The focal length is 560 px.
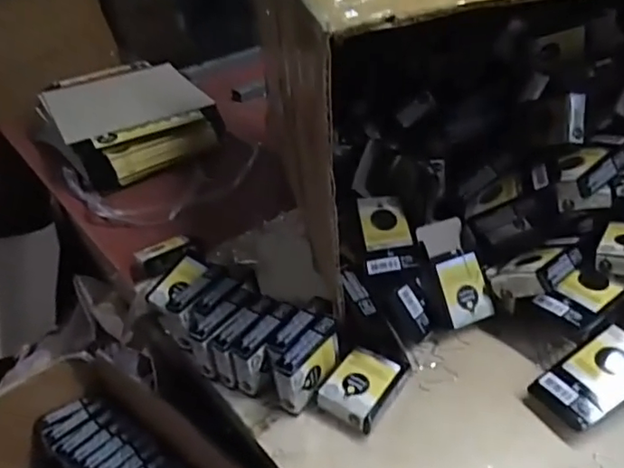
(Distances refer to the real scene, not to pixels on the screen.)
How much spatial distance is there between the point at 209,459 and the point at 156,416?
7.9cm

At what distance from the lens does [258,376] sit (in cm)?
49.0

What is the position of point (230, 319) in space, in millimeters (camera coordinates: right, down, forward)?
(-75, 78, 506)

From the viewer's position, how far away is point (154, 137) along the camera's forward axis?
2.842ft

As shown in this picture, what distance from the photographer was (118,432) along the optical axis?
24.12 inches

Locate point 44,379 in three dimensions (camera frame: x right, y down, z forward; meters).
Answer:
(-0.301, 0.163, 0.625)

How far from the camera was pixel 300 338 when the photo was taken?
48.0 centimetres

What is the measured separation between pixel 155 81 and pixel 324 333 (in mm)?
700

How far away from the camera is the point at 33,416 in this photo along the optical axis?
0.629 metres

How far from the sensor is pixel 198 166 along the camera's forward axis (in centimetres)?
86.5

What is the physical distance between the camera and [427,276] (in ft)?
1.715

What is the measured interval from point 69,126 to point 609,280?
780mm

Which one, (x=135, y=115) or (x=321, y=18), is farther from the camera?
(x=135, y=115)

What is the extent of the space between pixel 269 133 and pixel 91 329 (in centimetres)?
43.9

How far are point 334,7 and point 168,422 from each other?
450 mm

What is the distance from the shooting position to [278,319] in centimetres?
50.0

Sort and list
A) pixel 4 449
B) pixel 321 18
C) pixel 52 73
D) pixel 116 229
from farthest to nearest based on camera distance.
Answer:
pixel 52 73, pixel 116 229, pixel 4 449, pixel 321 18

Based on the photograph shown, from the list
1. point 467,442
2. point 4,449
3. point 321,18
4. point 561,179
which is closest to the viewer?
point 321,18

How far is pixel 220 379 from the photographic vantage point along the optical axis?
508 millimetres

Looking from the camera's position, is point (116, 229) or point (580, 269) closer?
point (580, 269)

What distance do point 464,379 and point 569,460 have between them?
0.342 ft

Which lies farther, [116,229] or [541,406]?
[116,229]

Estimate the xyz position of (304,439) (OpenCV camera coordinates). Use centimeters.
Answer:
(-0.6, 17.1, 46.2)
